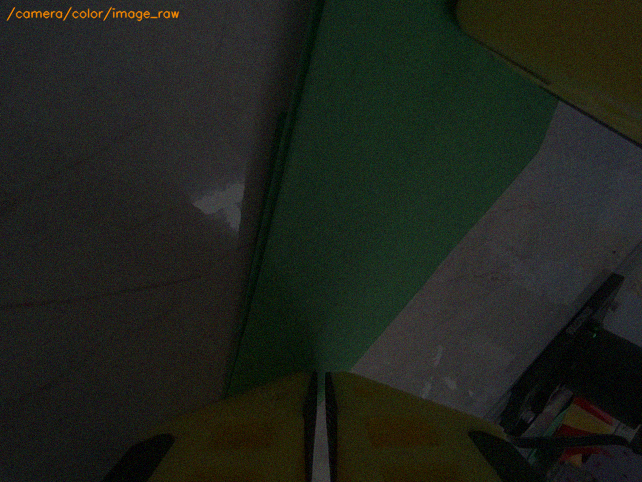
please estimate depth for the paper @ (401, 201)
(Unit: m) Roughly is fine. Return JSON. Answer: {"estimate_m": 0.09}
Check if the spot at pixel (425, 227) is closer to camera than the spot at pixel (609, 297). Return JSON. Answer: {"estimate": true}
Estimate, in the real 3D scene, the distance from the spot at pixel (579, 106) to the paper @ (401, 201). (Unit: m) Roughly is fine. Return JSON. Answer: {"estimate_m": 0.04}
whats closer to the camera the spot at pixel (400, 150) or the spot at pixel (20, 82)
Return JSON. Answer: {"estimate": "spot at pixel (20, 82)"}
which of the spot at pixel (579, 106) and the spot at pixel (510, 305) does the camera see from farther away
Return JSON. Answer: {"estimate": "spot at pixel (510, 305)"}
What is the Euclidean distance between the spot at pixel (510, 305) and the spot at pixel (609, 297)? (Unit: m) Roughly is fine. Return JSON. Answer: {"estimate_m": 0.26}
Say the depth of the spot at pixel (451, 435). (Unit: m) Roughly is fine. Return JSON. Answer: {"estimate_m": 0.06}
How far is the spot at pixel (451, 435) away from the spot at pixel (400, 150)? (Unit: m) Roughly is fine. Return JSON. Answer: {"estimate_m": 0.05}
